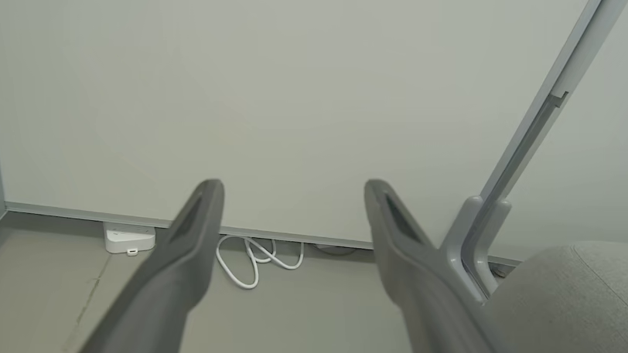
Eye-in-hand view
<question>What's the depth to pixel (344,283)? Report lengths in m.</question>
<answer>0.851</answer>
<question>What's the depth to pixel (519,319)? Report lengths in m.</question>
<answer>0.575</answer>
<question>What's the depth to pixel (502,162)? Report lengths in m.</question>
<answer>0.810</answer>
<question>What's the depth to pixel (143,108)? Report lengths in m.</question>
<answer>0.625</answer>
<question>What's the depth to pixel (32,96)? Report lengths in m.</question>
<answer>0.587</answer>
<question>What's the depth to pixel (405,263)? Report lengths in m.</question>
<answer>0.075</answer>
